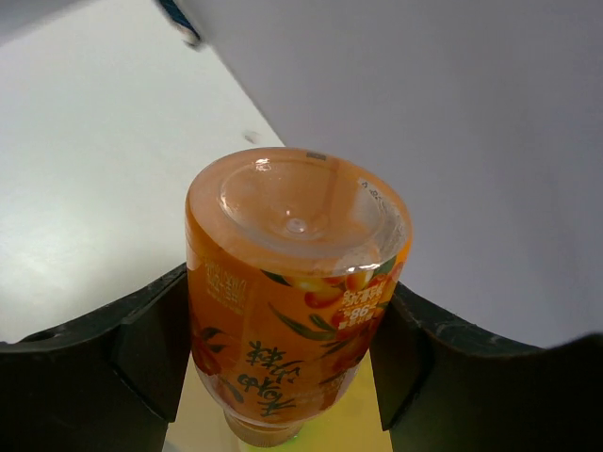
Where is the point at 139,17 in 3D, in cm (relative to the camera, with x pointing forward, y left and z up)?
(49.8, 21.0, 28.9)

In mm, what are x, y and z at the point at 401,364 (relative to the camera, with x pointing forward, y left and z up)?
(95, -28, -35)

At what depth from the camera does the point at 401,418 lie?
94 mm

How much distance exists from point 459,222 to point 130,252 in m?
0.512

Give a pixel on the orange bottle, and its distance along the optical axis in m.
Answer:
(291, 292), 0.080 m

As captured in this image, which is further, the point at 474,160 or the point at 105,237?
the point at 474,160

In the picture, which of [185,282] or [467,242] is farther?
[467,242]

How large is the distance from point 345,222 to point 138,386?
66 millimetres

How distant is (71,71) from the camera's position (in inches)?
16.88

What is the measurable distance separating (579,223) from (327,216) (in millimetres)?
590

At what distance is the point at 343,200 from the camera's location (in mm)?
105

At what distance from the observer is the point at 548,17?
0.386 m

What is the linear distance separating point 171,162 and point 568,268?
637 mm

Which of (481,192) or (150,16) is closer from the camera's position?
(150,16)

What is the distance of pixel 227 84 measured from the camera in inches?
23.18

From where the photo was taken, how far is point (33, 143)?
0.392 m

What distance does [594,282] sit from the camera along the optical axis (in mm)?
590

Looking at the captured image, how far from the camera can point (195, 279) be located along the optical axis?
0.314 ft
